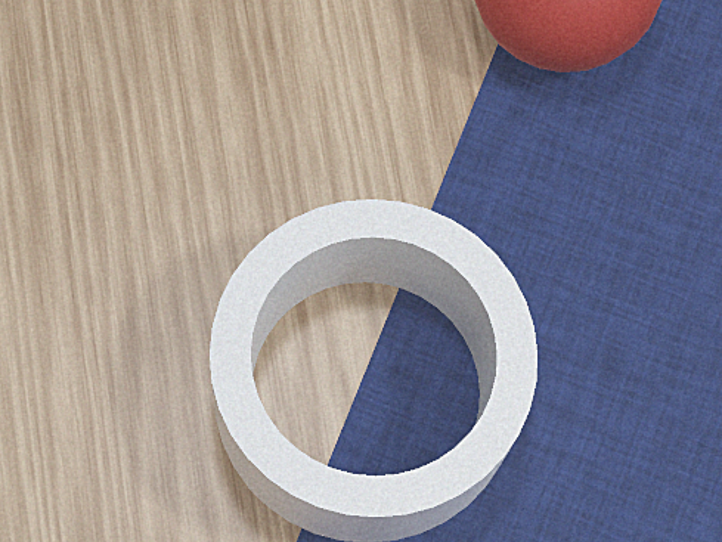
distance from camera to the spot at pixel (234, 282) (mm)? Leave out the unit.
581
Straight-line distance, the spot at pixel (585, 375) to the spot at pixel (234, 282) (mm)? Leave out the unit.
128
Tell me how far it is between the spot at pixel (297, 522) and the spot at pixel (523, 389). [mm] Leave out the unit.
87
